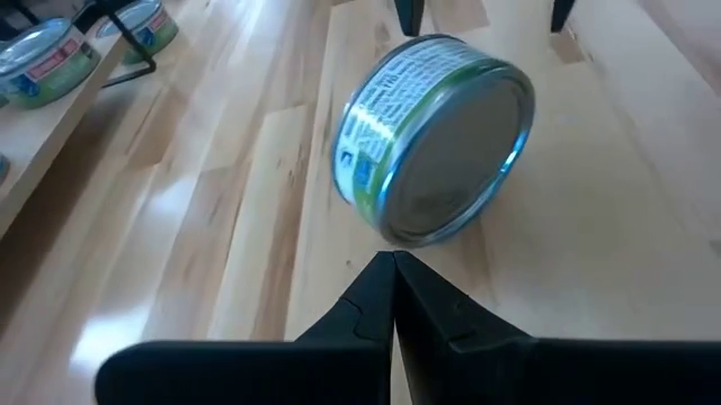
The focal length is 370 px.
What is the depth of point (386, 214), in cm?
13.4
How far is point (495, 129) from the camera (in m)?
0.144
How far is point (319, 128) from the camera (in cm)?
25.6
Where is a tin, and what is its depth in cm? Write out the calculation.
Pixel: (434, 128)
Endpoints: (373, 225), (481, 51)
Apparent size = √((481 - 373)² + (225 - 51)²) = 205 px
True size ≈ 7.3 cm
Distance from the camera = focal length × true size / apparent size = 370 × 7.3 / 205 = 13.2 cm
